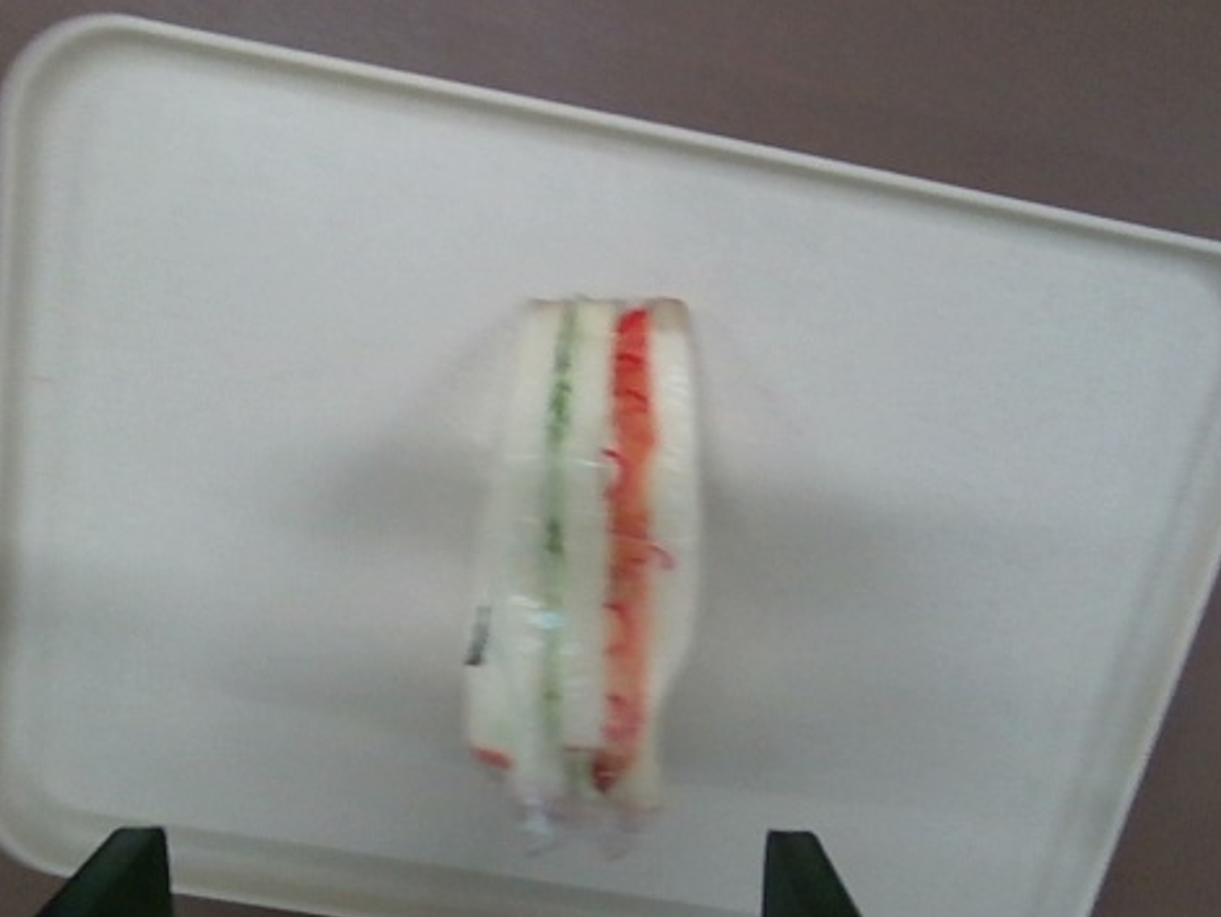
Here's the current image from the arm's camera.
Operator: Would recording the width of the sandwich in place of the width of the tray near (959, 406) underestimate or overestimate the true width of the tray near (959, 406)?
Robot: underestimate
Operator: Because of the tray near (959, 406), which side of the frame is the safe lane, left or right?
Robot: left
Operator: Is the statement that the sandwich outsizes the tray near (959, 406) in real life untrue?
Robot: yes
